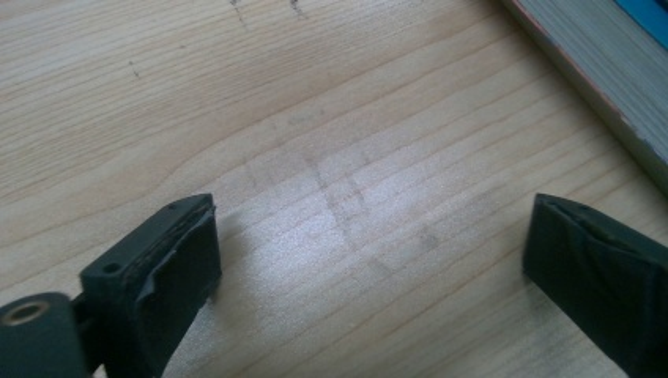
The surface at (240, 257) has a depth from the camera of 10.2 cm.
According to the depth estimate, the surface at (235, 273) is 10.0 cm from the camera.
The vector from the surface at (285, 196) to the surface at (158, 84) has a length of 6.3 cm.
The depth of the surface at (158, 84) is 12.0 cm.
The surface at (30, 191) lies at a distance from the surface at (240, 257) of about 7.3 cm.
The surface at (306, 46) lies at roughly 12.4 cm from the camera.
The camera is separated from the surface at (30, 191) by 10.9 cm.
